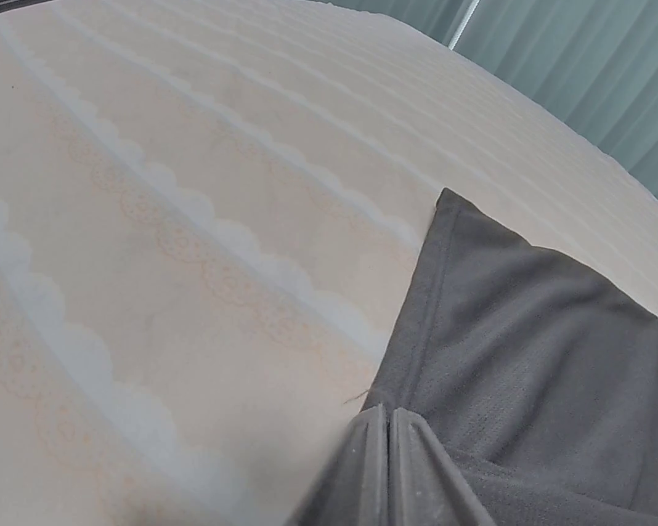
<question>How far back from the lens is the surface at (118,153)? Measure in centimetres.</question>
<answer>about 15.8 centimetres</answer>
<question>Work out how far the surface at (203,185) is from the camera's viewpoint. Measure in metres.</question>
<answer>about 0.162 metres</answer>
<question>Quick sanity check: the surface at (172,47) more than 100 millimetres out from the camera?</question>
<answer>yes</answer>
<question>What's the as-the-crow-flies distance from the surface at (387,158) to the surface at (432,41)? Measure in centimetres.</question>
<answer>about 108.8 centimetres</answer>
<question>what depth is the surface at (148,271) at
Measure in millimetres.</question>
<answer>about 122 millimetres</answer>
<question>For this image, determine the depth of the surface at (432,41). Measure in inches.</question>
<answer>about 38.6 inches</answer>
